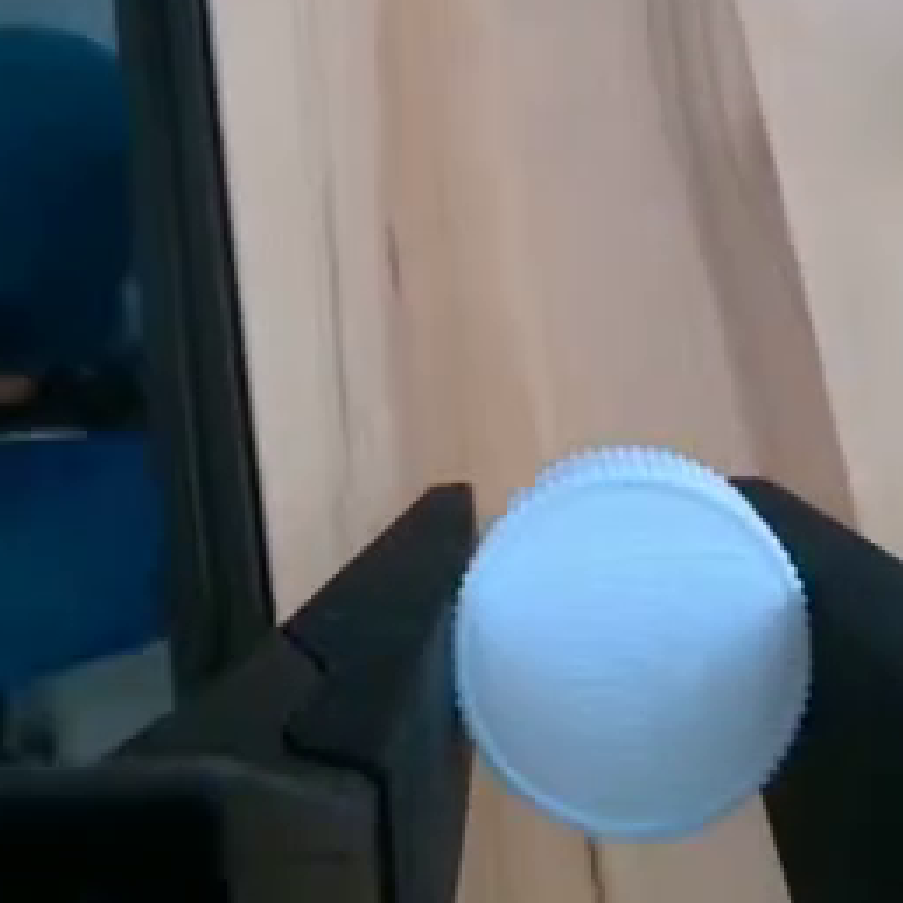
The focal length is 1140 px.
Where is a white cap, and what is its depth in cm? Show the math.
Position in the image: (631, 607)
Opposite edges: (633, 449), (633, 838)
Apparent span = 838 − 449 = 389 px
True span ≈ 2.7 cm
Distance = focal length × true span / apparent span = 1140 × 2.7 / 389 = 7.9 cm
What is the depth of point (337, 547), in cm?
18.9
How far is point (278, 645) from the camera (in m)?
0.072
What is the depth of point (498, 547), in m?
0.082
